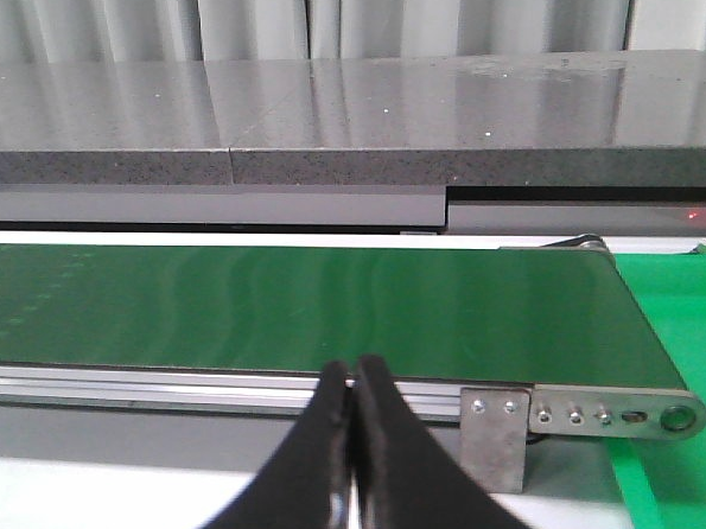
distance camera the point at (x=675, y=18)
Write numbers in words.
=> ninety-five centimetres
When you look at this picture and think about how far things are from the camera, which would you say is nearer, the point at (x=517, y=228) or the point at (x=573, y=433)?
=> the point at (x=573, y=433)
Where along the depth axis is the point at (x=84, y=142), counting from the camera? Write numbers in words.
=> sixty-two centimetres
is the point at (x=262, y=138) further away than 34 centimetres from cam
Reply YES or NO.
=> YES
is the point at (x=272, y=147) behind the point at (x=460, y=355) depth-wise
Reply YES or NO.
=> YES
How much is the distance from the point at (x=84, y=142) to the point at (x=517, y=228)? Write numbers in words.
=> forty-six centimetres
